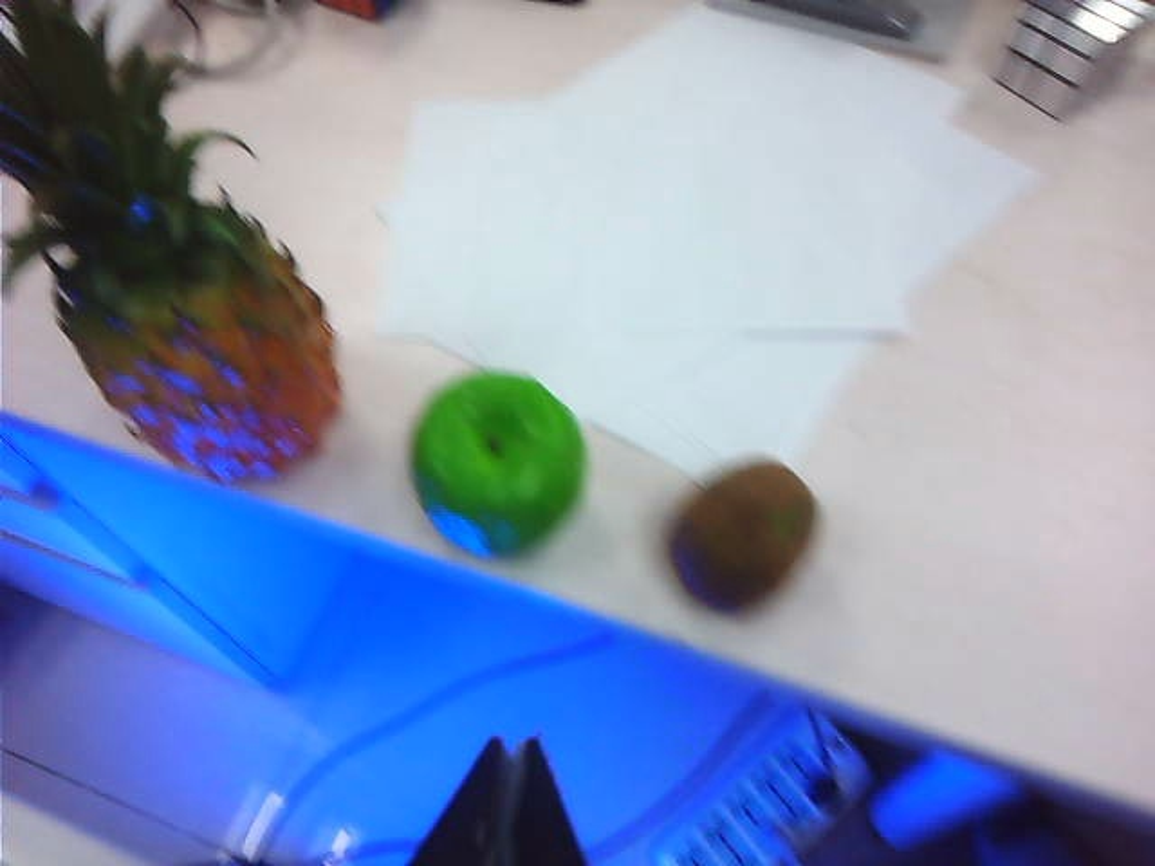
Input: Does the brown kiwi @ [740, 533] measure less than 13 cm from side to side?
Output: yes
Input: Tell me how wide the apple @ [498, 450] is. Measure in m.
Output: 0.076 m
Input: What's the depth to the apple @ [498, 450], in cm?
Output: 35.2 cm
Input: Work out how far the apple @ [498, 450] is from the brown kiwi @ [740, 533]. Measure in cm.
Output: 10.8 cm
